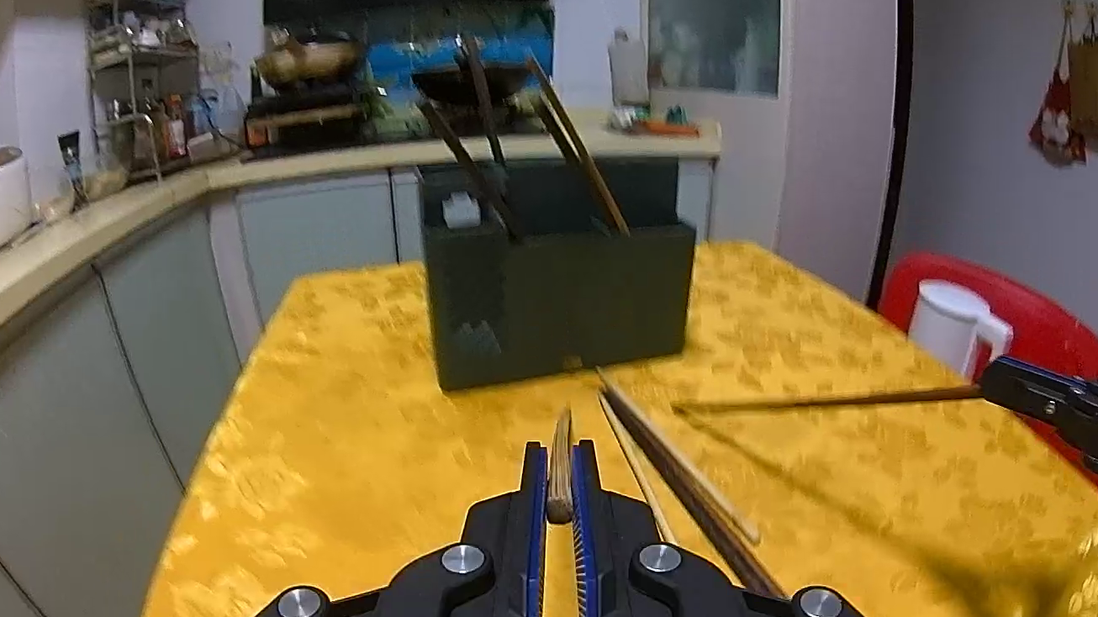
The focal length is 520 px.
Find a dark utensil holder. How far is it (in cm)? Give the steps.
Location: (573, 296)
Edge pixels: (552, 163), (571, 369)
Size in the image = √((571 - 552)² + (369 - 163)²) = 207 px
Physical size ≈ 16.0 cm
Distance = focal length × physical size / size in the image = 520 × 16.0 / 207 = 40.2 cm
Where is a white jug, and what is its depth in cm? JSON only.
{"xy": [952, 319], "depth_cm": 60.1}
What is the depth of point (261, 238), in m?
1.024
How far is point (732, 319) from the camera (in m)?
0.506
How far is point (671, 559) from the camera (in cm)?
7.8
